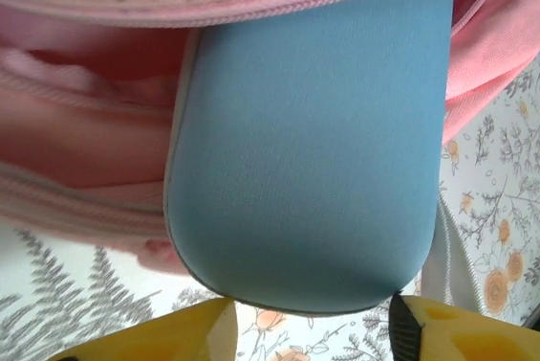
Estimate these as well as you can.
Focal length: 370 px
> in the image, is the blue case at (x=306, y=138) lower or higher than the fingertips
higher
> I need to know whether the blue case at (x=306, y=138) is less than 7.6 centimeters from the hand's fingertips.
yes
